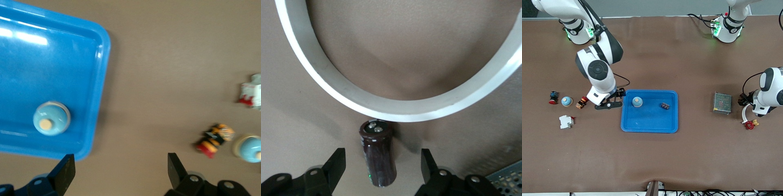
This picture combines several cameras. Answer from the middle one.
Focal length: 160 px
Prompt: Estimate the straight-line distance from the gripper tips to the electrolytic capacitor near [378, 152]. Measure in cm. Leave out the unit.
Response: 2.8

